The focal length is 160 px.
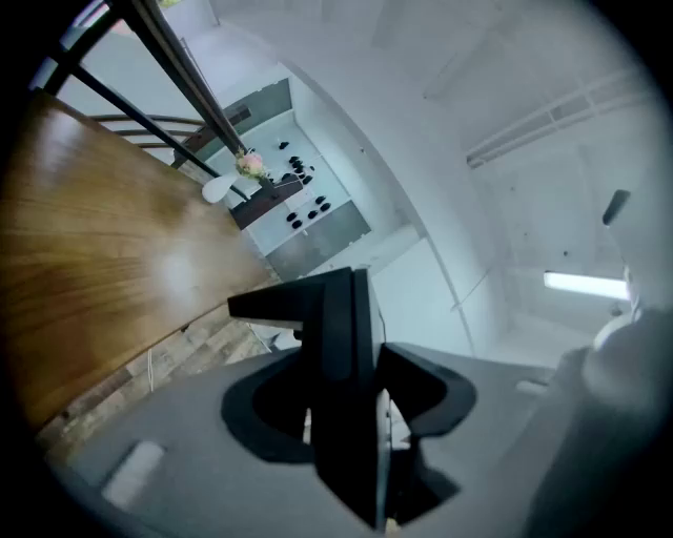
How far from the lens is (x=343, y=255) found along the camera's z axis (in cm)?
399.8

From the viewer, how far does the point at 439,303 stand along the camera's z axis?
6.530 feet

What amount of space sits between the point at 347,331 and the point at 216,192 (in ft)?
3.255

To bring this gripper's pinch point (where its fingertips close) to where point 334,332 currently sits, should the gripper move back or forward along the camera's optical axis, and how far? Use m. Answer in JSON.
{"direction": "back", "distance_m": 0.023}

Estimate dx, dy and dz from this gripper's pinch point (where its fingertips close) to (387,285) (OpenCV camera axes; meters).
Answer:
(0.547, 0.159, 1.803)

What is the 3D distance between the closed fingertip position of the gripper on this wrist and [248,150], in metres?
1.015

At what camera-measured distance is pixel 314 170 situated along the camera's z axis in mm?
3634

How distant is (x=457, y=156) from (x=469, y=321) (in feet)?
8.480

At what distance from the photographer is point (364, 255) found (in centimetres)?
343.2

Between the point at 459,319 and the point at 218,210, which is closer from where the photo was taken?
the point at 218,210

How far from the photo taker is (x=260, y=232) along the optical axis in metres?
3.584

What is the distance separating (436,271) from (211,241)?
230.5cm

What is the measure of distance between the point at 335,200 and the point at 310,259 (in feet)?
5.327

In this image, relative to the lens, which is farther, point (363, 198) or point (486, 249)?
point (363, 198)

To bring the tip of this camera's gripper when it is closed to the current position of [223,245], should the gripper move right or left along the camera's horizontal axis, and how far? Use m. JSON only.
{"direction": "left", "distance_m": 0.546}

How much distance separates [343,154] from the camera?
357.4 cm

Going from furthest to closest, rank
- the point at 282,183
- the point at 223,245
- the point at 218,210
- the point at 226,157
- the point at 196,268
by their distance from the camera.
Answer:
the point at 226,157 > the point at 282,183 > the point at 218,210 > the point at 223,245 > the point at 196,268

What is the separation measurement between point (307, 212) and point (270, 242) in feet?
3.799

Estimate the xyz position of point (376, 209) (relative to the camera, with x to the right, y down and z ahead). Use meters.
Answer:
(0.893, -1.525, 3.936)

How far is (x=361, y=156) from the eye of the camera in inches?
141.59

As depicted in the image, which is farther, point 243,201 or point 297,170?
point 297,170

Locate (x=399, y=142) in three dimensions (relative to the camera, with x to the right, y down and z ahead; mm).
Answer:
(735, -1644, 1687)

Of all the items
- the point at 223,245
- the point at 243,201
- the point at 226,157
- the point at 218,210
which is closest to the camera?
the point at 223,245

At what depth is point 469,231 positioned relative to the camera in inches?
76.44

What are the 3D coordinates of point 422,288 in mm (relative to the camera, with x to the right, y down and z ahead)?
(1044, 267, 1948)

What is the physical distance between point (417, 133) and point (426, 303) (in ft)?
7.759

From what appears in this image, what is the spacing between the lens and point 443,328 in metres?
2.035
